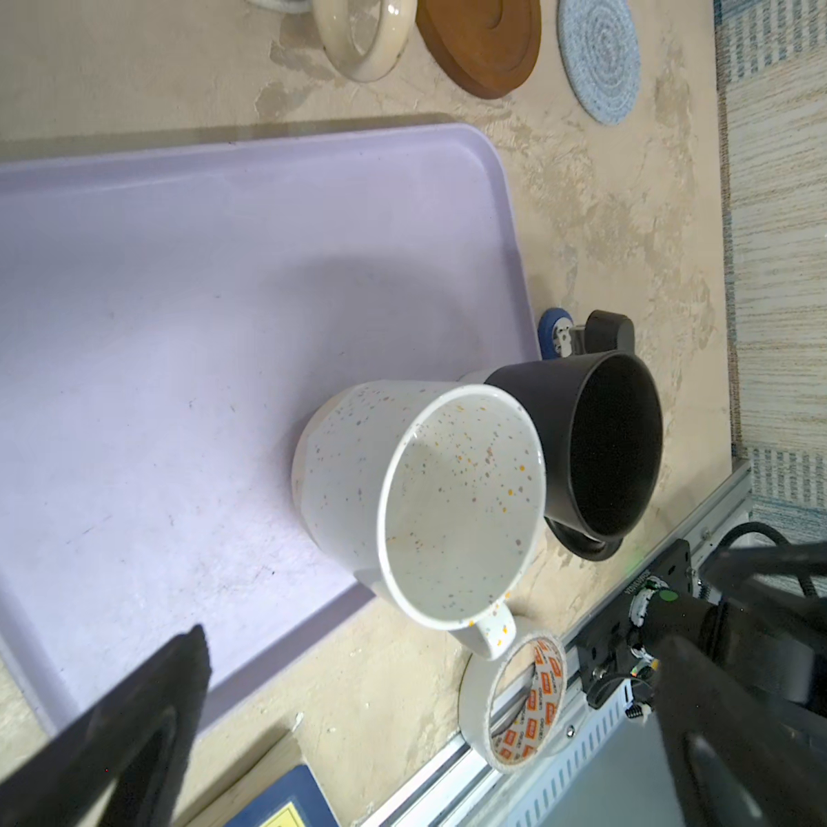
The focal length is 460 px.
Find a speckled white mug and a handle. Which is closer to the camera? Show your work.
Speckled white mug: at (444, 555), depth ≈ 22.5 cm
Handle: at (489, 635), depth ≈ 20.3 cm
Comparison: 20.3 < 22.5
Closer to the camera: handle
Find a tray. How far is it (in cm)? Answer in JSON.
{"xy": [90, 331], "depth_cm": 18.1}
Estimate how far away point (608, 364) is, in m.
0.24
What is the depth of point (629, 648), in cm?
43.5
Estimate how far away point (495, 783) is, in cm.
34.2
